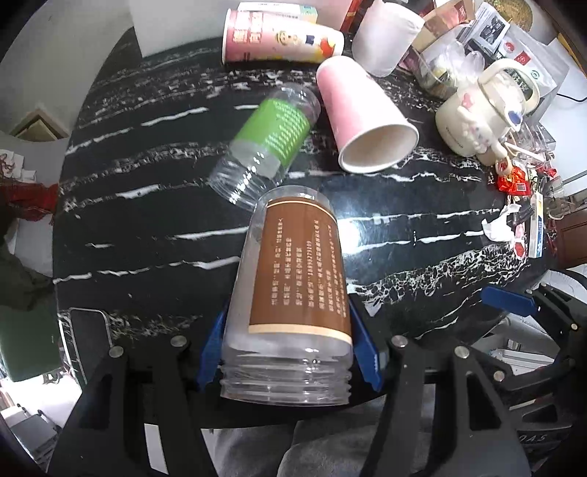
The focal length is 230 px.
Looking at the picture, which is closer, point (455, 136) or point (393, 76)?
point (455, 136)

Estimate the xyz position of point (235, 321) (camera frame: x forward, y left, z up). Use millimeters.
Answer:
(86, 22, -35)

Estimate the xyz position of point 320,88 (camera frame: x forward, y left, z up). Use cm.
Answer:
(23.2, -3.7, 17.8)

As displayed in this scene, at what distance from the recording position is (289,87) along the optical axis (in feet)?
0.627

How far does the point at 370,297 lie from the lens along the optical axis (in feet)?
0.733

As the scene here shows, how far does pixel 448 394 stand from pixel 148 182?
291 mm

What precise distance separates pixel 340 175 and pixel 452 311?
9.30 inches

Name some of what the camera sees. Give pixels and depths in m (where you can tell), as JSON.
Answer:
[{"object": "brown-labelled clear cup", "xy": [294, 279]}, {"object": "green-labelled jar", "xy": [267, 143], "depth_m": 0.173}]

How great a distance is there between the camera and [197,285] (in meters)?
0.202

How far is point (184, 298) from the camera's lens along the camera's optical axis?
7.77 inches

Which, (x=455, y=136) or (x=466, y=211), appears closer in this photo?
(x=455, y=136)

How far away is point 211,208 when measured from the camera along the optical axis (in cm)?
21.6

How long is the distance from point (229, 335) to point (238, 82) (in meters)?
0.300

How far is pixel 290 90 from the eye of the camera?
0.190 metres

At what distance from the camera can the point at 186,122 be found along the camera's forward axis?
229 mm

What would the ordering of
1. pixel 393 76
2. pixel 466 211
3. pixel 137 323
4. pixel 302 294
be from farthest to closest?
pixel 393 76 → pixel 466 211 → pixel 137 323 → pixel 302 294

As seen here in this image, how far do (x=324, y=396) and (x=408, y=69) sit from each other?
0.511 meters

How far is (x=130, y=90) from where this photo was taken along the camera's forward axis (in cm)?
22.6
